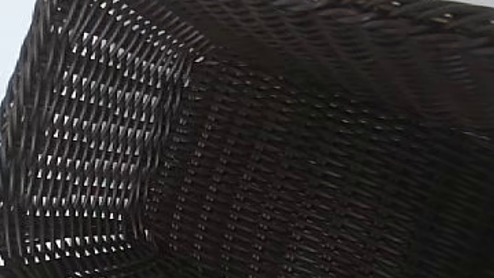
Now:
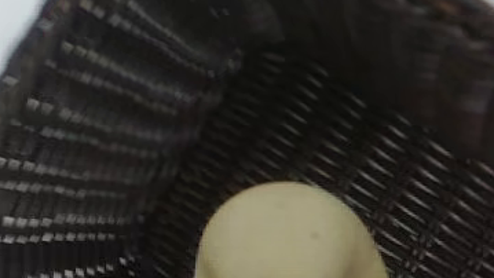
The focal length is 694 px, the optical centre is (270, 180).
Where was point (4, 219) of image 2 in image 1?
[33, 198]
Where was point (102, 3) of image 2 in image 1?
[61, 36]
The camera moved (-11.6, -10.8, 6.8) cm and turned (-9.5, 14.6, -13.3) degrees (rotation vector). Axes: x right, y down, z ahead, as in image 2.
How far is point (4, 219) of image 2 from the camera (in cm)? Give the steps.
Same point in image 1: (33, 198)
Lens distortion: small
With the camera's turn undone = (33, 198) rotated by (9.5, -14.6, 13.3) degrees = (-177, -9)
Parallax in y = -9 - 219 = -228 px
Pixels from centre = -9 - 180 = -189 px
Depth = (focal length * move down - pixels from centre * move ahead) / parallax = (694 * (-10.8) - (-189) * 6.8) / (-228) = (-7495.2 - (-1285.2)) / (-228) = -6210 / (-228) = 27.2 cm
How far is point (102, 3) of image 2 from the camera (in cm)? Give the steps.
Same point in image 1: (61, 36)
Lens distortion: small
With the camera's turn undone = (61, 36) rotated by (9.5, -14.6, 13.3) degrees = (-109, -191)
Parallax in x = -109 - 102 = -211 px
Pixels from centre = -109 - 270 = -379 px
Depth = (focal length * move right - pixels from centre * move ahead) / parallax = (694 * (-11.6) - (-379) * 6.8) / (-211) = (-8050.4 - (-2577.2)) / (-211) = -5473.2 / (-211) = 25.9 cm
